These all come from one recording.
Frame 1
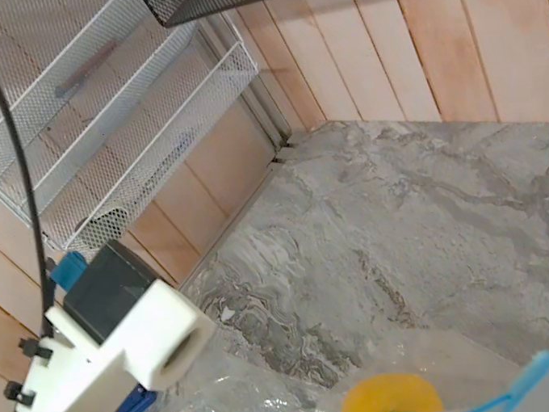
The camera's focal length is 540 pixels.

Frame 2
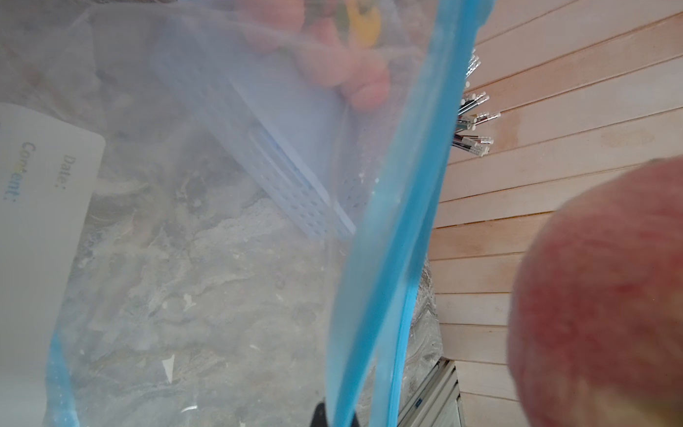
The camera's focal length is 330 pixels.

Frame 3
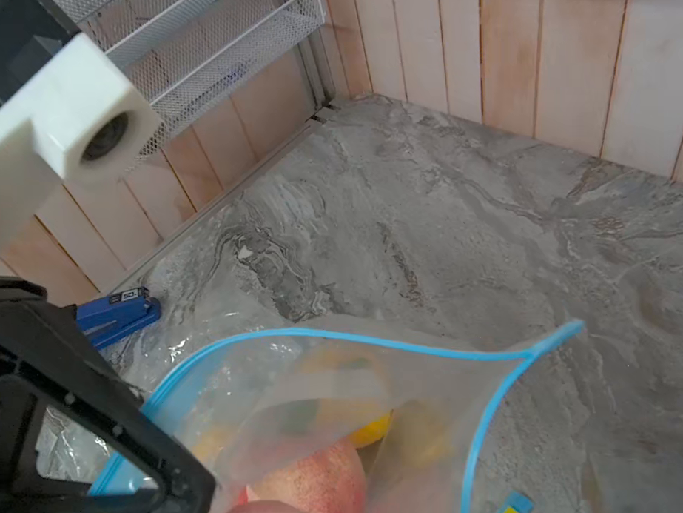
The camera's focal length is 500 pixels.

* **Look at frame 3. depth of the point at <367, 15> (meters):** 0.68
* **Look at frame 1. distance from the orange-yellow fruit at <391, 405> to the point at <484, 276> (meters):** 0.13
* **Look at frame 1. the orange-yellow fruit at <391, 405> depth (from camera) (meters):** 0.45
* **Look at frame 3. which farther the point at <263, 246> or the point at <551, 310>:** point at <263, 246>
